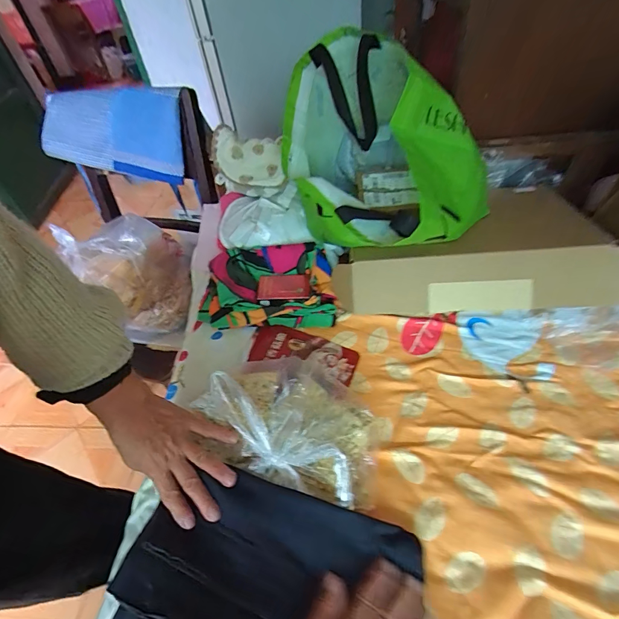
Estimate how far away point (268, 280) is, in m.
0.56
